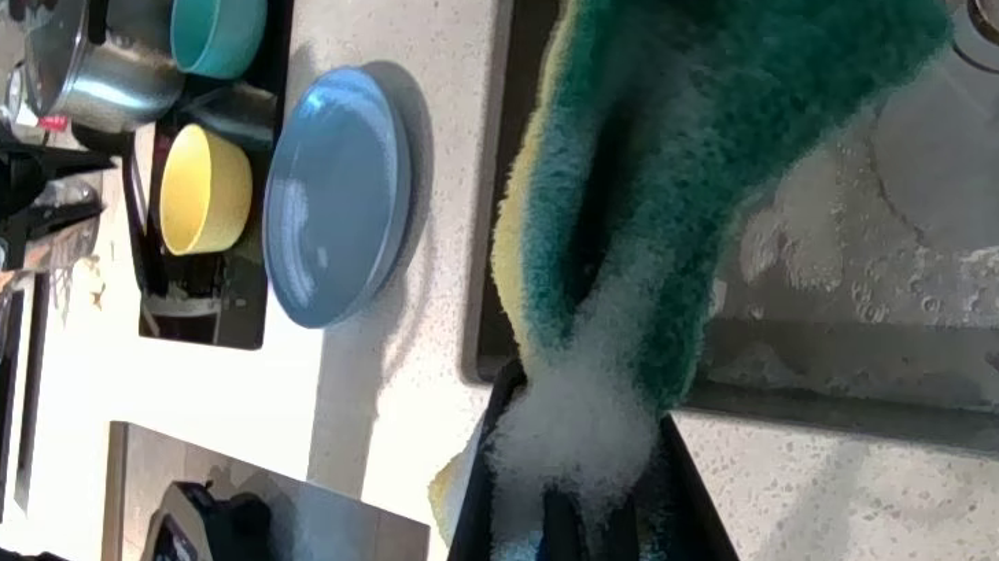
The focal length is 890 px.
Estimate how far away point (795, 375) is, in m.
0.644
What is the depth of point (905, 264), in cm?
58.3
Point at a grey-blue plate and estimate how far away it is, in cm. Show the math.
Location: (334, 198)
Edge pixels: (331, 324), (346, 66)
Span in the image = √((346 - 331)² + (324 - 66)²) = 258 px
Physical span ≈ 19.9 cm
Depth = focal length · physical span / span in the image = 890 · 19.9 / 258 = 68.6 cm
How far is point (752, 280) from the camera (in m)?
0.667
